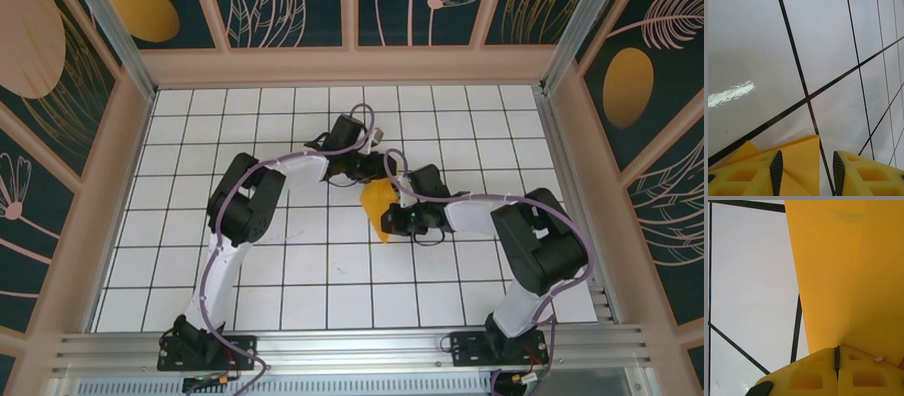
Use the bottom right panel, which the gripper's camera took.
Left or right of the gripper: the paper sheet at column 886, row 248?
right
